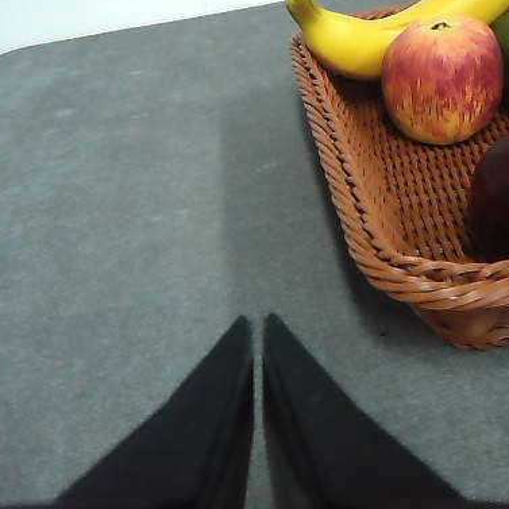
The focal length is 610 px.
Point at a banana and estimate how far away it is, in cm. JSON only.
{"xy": [351, 43], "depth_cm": 39.3}
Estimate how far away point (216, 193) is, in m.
0.39
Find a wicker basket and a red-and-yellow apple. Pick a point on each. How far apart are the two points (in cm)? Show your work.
Wicker basket: pixel (397, 188), depth: about 34.5 cm
Red-and-yellow apple: pixel (442, 80), depth: about 33.9 cm
Offset across the image: about 6.4 cm
Depth offset = 34.5 - 33.9 = 0.6 cm
Total distance = sqrt(offset across the image^2 + depth offset^2) = sqrt(6.4^2 + 0.6^2) = 6.4 cm
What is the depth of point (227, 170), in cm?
41.4
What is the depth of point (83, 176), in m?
0.44
